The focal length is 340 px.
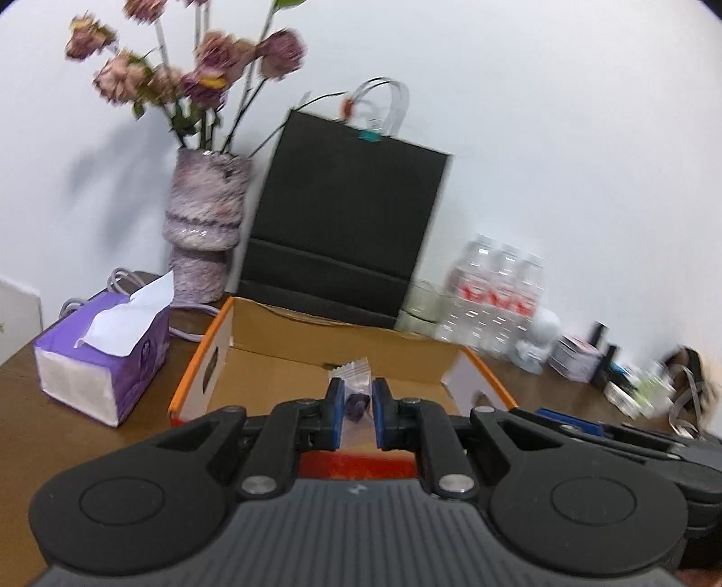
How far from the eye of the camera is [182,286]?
0.484m

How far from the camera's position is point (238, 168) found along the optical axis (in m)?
0.445

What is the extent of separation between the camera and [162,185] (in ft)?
1.732

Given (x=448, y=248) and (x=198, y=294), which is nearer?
(x=198, y=294)

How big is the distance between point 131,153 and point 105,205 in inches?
4.76

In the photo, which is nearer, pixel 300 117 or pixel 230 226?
pixel 300 117

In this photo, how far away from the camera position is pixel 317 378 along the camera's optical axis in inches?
16.43

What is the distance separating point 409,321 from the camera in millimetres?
601

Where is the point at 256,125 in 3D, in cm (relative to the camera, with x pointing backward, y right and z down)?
(-50.7, -17.7, -30.8)

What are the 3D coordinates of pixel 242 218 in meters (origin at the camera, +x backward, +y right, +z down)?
(-0.501, -0.184, -0.134)

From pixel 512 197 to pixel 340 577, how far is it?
0.670m

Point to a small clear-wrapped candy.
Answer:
(354, 384)

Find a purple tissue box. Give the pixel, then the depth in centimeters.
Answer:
(104,357), 21.4 centimeters

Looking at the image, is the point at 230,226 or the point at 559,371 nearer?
the point at 230,226

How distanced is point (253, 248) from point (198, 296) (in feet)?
0.406

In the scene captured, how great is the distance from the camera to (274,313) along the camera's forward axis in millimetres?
408

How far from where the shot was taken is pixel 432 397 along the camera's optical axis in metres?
0.447

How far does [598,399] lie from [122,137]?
3.745ft

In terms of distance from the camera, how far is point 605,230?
0.617 meters
